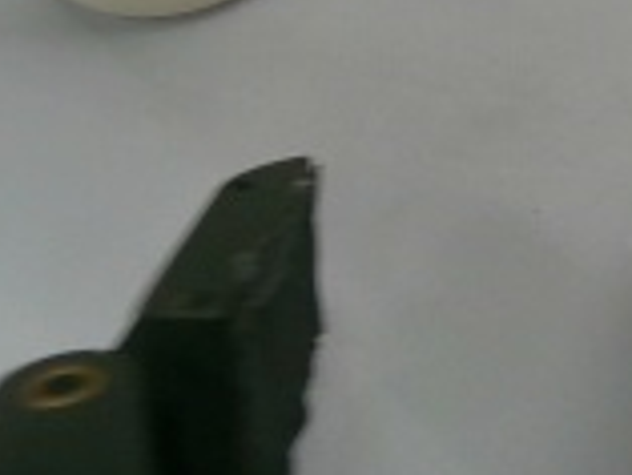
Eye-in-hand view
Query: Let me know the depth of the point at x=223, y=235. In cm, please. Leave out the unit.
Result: 8.5
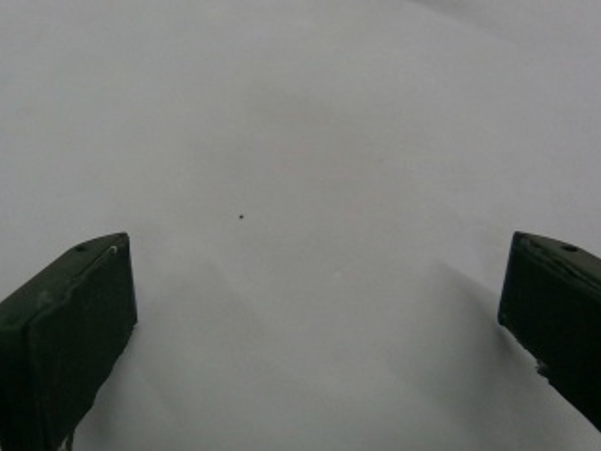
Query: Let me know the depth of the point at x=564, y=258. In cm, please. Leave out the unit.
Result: 7.7
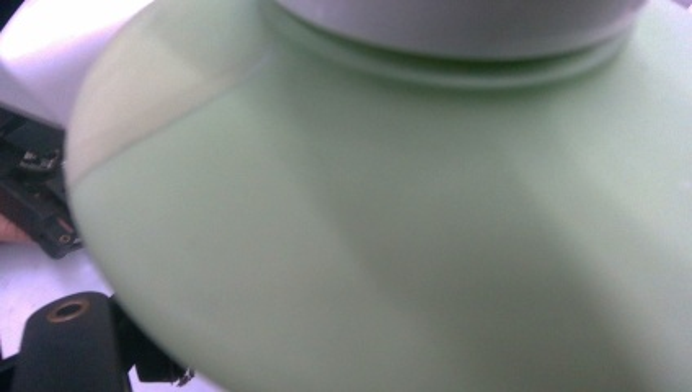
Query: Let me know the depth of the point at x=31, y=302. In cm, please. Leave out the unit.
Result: 25.4
